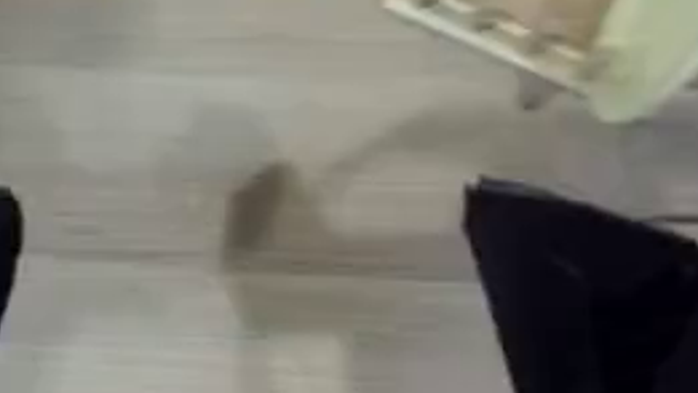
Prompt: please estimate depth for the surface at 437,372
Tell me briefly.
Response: Around 452 millimeters.

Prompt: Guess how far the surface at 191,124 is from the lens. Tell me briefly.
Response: Roughly 450 millimeters.

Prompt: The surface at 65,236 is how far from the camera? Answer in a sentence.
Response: That's 450 millimeters.

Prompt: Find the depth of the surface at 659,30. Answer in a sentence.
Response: The camera is 384 millimeters from the surface at 659,30.

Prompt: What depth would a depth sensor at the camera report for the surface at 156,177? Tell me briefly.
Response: Somewhere near 450 millimeters.

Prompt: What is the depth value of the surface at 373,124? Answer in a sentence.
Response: Its depth is about 451 millimeters.

